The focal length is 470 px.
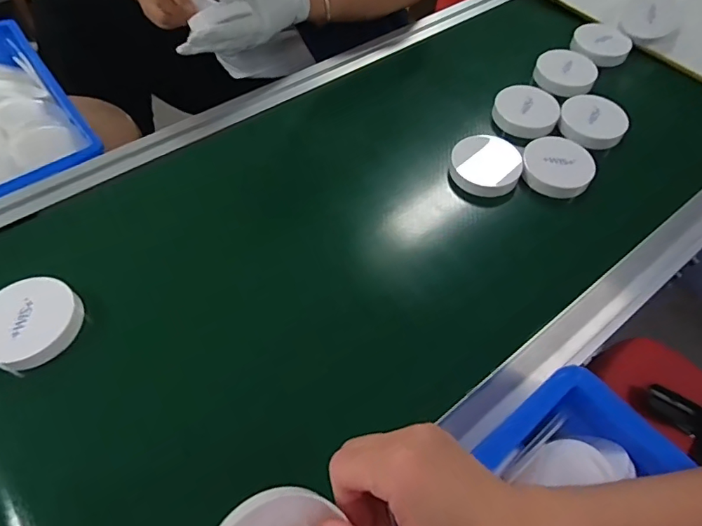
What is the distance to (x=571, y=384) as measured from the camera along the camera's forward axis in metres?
0.341

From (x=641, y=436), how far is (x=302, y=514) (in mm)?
240

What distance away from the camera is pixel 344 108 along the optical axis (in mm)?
741

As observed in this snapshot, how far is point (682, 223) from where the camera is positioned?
1.593 ft

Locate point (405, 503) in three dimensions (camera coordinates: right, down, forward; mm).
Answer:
(26, 112, 225)

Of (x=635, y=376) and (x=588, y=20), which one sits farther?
(x=635, y=376)

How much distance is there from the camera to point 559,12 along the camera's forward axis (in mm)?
683

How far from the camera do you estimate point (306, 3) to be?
22.77 inches

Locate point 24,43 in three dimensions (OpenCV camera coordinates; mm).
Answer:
(-461, -313, 676)

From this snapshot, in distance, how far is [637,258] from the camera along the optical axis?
491 mm

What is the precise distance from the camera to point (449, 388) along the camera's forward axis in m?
0.748

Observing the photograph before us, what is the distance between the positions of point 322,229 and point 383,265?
0.122 m

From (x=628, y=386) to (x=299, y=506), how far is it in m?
0.824

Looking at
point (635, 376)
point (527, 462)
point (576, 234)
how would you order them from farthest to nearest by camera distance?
point (635, 376)
point (576, 234)
point (527, 462)

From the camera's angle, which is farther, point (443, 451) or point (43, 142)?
point (43, 142)

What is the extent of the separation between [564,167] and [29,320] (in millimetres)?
534

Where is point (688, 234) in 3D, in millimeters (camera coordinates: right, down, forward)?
(370, -31, 489)

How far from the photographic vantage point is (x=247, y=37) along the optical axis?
55.5 cm

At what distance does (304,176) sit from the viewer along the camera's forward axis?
31.10 inches

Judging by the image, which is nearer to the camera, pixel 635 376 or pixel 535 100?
pixel 535 100

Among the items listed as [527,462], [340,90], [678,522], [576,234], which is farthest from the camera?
[340,90]

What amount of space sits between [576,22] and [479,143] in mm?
342

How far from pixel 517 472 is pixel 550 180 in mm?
298
